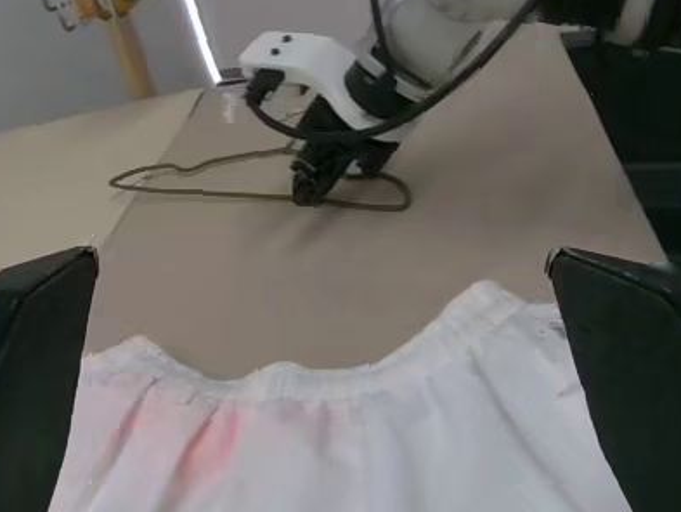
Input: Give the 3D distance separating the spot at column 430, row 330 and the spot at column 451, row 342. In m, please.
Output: 0.013 metres
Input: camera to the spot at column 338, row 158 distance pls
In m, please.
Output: 0.476 metres
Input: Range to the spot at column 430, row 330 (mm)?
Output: 340 millimetres
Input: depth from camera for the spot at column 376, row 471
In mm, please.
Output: 294 millimetres
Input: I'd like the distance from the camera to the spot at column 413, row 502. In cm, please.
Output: 28.1 centimetres
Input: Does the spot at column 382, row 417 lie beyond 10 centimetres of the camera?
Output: yes
